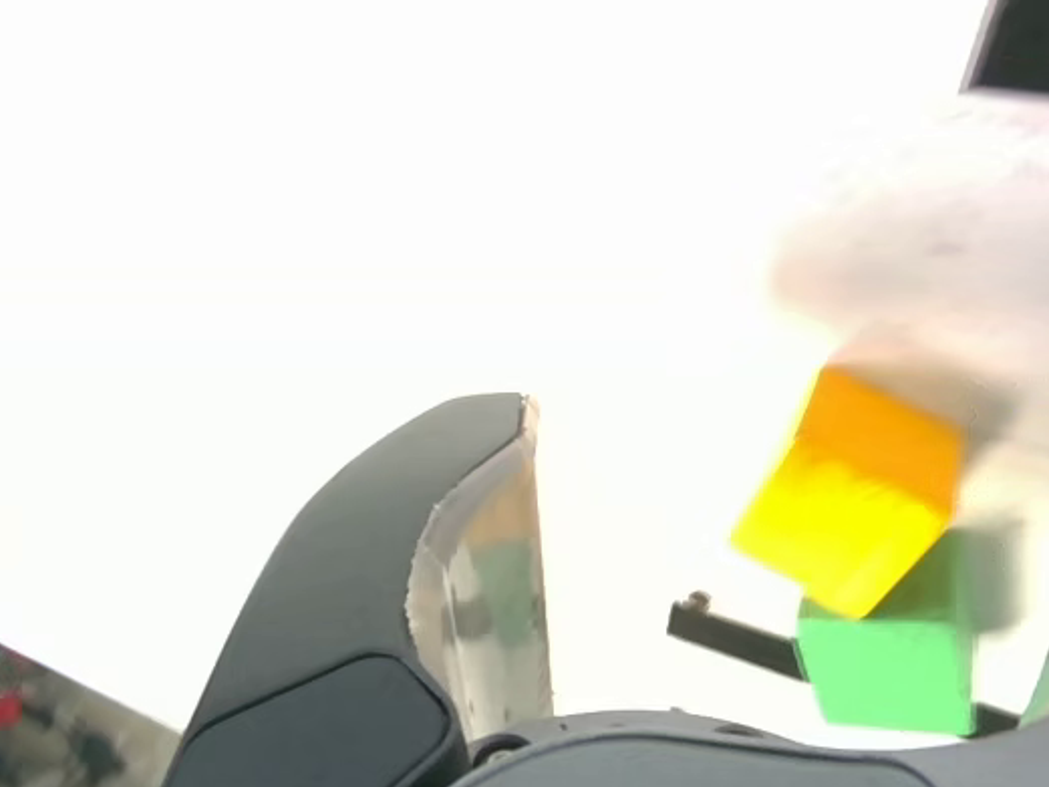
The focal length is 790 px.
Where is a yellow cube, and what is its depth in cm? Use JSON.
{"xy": [856, 502], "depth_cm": 18.1}
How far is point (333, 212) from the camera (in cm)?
25.4
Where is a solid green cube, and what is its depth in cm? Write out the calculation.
Position in the image: (892, 669)
Edges: (797, 636), (971, 632)
Size in the image = √((971 - 797)² + (636 - 632)²) = 174 px
Real size ≈ 4.3 cm
Depth = focal length × real size / size in the image = 790 × 4.3 / 174 = 19.5 cm
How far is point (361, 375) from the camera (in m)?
0.289
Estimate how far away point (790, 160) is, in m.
0.186
